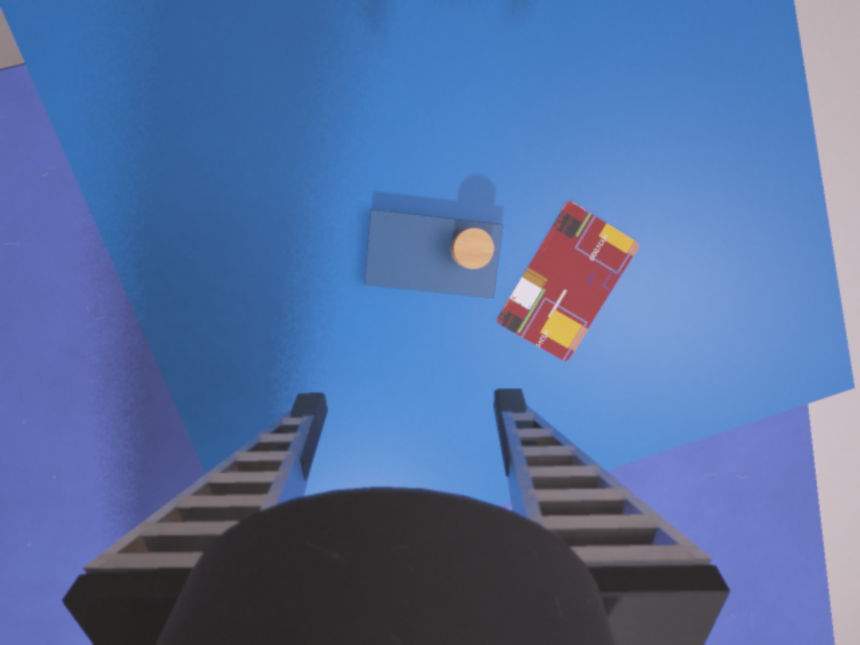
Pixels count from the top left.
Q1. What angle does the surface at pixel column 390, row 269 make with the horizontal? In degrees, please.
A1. 0°

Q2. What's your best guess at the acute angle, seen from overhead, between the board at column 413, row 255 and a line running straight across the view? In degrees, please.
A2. 6°

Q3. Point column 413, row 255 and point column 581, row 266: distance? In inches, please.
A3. 4 inches

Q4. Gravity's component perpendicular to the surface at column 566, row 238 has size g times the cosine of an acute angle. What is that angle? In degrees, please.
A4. 0°

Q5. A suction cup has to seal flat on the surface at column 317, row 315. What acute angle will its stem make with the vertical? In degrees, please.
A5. 0°

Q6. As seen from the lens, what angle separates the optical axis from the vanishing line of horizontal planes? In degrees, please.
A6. 80°

